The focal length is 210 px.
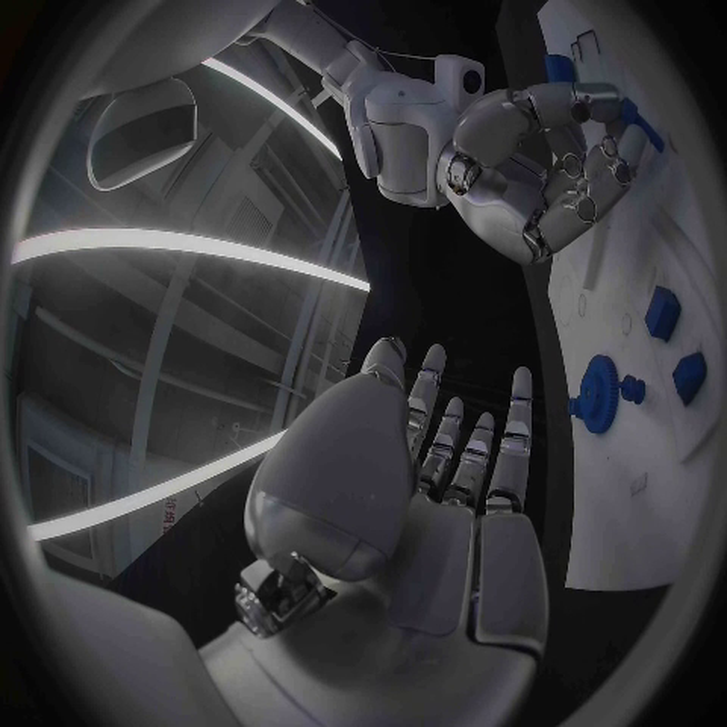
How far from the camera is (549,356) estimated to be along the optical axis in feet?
0.92

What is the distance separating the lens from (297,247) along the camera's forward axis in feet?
7.71

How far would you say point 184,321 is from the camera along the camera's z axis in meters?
1.33

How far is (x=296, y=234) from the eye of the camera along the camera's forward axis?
233.5 centimetres

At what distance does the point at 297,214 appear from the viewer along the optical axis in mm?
2297

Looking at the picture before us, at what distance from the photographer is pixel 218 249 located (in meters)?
1.09

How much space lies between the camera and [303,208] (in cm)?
234.2
